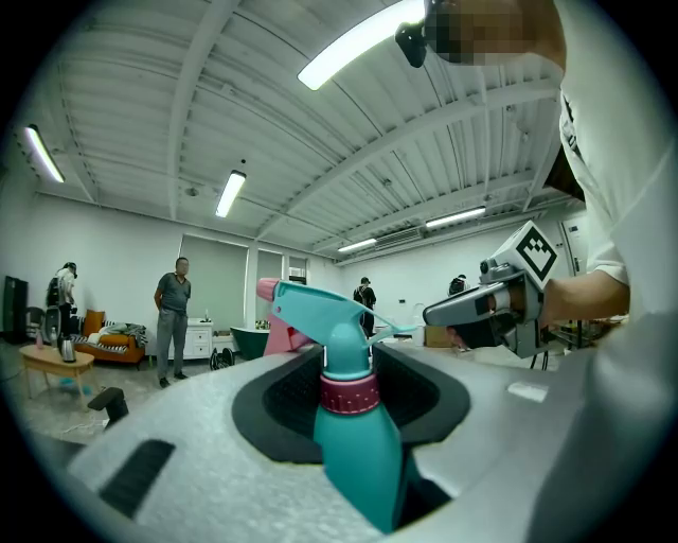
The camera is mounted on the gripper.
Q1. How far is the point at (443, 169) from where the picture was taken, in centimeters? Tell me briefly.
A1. The point at (443, 169) has a depth from the camera of 193.8 centimeters.

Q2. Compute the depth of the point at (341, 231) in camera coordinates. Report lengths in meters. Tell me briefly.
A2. The distance from the camera to the point at (341, 231) is 4.036 meters.

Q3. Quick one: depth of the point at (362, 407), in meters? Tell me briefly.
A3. Looking through the camera, the point at (362, 407) is about 0.082 meters away.

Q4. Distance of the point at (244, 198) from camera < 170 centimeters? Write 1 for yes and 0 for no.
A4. 0

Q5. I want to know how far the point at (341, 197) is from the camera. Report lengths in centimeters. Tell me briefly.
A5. The distance from the camera to the point at (341, 197) is 269.0 centimeters.

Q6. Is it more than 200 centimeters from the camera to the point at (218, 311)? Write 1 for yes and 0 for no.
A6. 1

